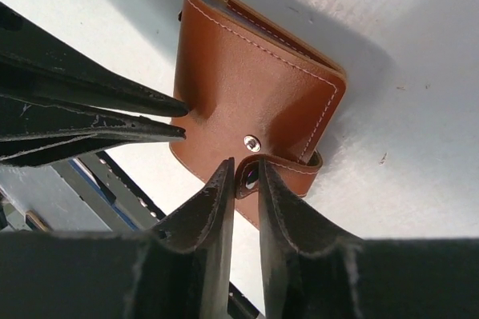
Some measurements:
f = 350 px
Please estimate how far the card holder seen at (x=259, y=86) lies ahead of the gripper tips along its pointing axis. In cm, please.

1.6 cm.

